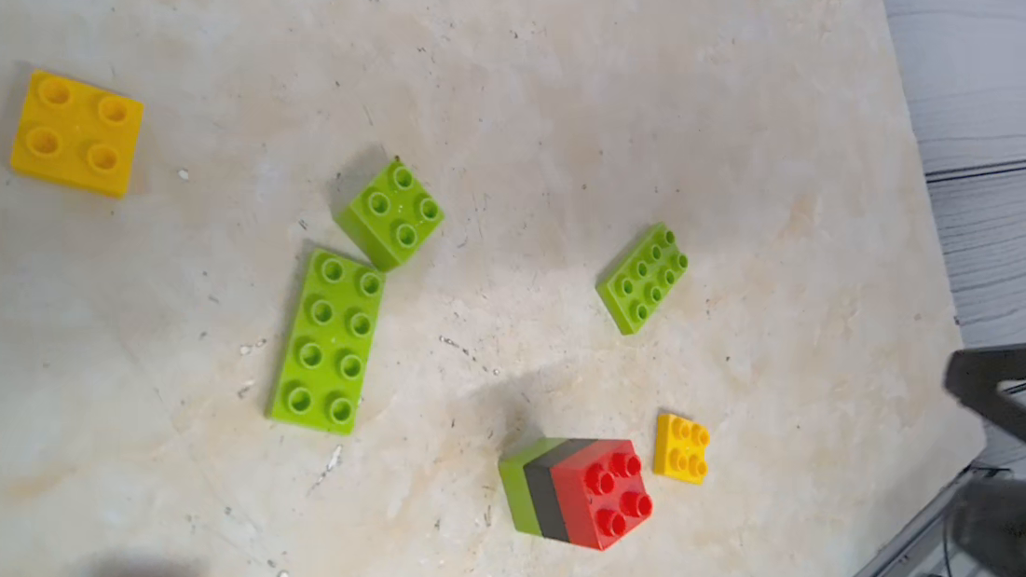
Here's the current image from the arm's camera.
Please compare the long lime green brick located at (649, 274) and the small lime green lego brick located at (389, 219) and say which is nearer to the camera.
The small lime green lego brick

